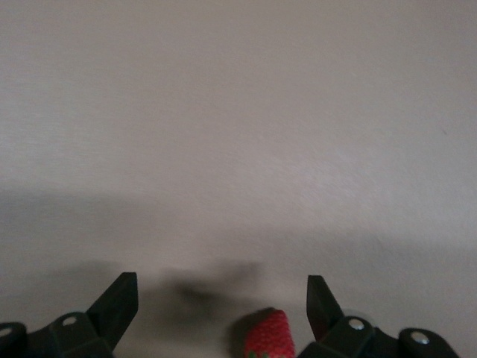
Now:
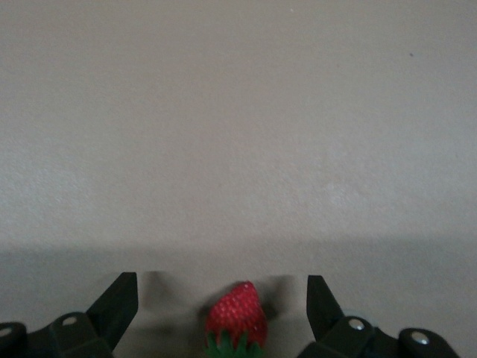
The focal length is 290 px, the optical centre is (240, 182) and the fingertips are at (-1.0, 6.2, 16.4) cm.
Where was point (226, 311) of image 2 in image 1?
[266, 336]
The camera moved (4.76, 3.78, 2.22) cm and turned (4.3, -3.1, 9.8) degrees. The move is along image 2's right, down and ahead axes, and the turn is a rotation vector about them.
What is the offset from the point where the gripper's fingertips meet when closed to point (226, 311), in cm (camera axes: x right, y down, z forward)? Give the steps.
Same point in image 1: (266, 336)
Lens distortion: small
Corrected for the turn = (266, 336) rotated by (-4.3, 3.1, -9.8) degrees = (313, 358)
Shift in x = 313 − 226 = 87 px
Pixels from centre = 313 − 240 = 73 px
Depth = (focal length × move right − pixels from centre × move ahead) ÷ shift = (290 × 4.76 − 73 × 2.22) ÷ 87 = (1380.4 − 162.06) ÷ 87 = 1218.34 ÷ 87 = 14.0 cm
Right of the camera = (x − centre x) × depth ÷ focal length = (226 − 240) × 14.0 ÷ 290 = -0.7 cm
Down from the camera = (y − centre y) × depth ÷ focal length = (311 − 182) × 14.0 ÷ 290 = 6.2 cm
From the fingertips = (right, down, depth) − fingertips = (-0.7, 6.2, 14.0) − (-1.0, 6.2, 16.4) = (0.3, 0.0, -2.4) cm
Between the fingers? yes
